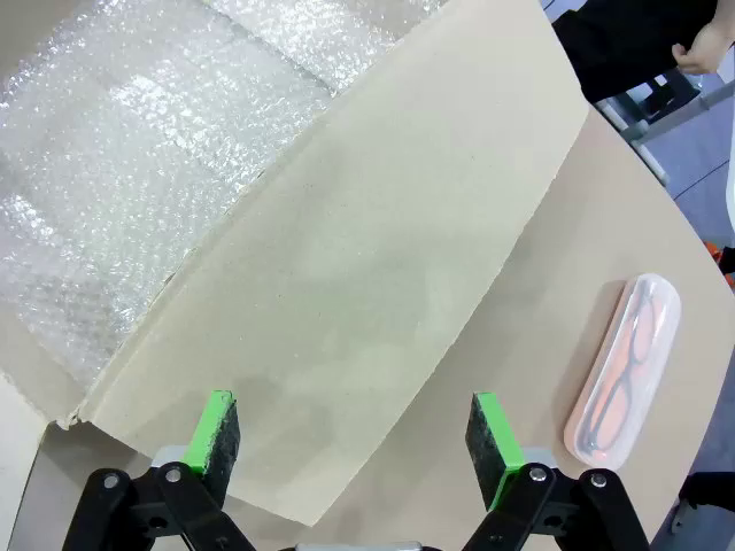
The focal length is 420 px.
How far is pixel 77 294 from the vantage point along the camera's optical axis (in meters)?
0.20

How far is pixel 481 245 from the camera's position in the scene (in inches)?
8.45

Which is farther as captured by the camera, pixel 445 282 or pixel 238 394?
pixel 445 282

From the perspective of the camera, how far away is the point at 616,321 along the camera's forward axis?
28.3cm

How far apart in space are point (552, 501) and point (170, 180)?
0.24m

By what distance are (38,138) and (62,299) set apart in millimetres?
113

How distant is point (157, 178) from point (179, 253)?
4.9 centimetres

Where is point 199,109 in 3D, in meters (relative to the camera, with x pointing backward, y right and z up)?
(-0.230, -0.106, 0.109)

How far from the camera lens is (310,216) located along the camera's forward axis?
15.8 centimetres

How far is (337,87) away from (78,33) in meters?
0.21

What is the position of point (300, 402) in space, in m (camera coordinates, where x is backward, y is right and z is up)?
(-0.173, -0.029, -0.051)

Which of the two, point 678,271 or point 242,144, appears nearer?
point 242,144

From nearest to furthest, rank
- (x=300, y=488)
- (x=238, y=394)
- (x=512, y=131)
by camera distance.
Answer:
(x=238, y=394)
(x=300, y=488)
(x=512, y=131)

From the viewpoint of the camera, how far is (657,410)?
28.8 cm

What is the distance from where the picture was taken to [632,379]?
282mm

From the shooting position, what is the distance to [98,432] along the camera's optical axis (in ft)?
0.68

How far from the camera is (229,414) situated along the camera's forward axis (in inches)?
4.66

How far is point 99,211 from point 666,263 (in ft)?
1.43

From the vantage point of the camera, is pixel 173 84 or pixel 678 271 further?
pixel 678 271

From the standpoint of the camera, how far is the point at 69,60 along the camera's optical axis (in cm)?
20.9

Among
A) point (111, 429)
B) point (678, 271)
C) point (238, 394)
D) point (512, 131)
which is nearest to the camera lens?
point (111, 429)

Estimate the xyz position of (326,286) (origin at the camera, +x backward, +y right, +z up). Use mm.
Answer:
(-168, -17, -1)

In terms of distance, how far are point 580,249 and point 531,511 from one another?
0.25m
